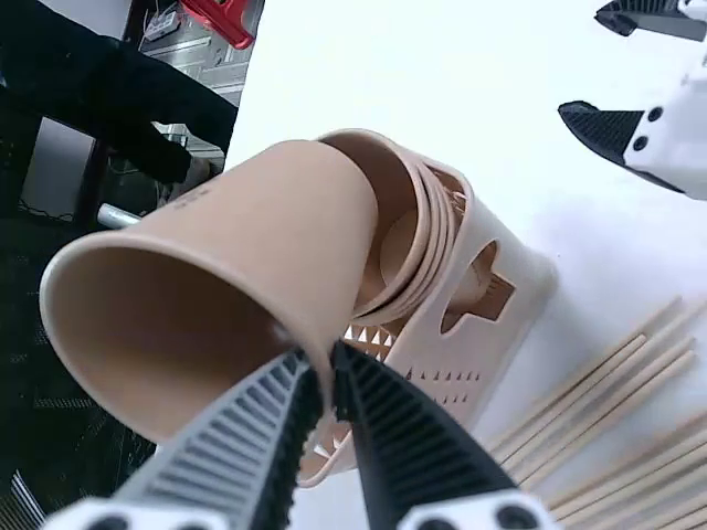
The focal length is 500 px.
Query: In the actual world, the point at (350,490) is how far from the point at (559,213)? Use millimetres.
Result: about 237 millimeters
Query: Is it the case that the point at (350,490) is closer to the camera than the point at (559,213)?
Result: no
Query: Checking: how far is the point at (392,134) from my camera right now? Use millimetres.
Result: about 378 millimeters
